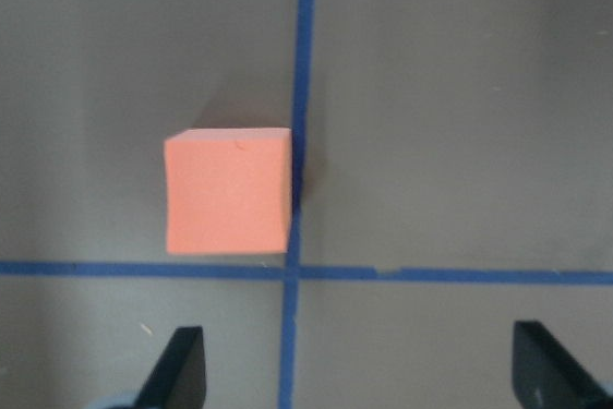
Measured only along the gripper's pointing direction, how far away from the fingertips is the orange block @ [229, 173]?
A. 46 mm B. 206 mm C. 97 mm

C

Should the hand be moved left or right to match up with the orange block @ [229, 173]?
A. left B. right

A

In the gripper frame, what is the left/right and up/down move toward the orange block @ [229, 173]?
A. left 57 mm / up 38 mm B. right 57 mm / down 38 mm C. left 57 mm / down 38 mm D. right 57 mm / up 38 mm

A

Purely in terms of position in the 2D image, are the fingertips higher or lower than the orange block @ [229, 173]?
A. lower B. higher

A

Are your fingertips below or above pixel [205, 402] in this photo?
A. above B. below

A

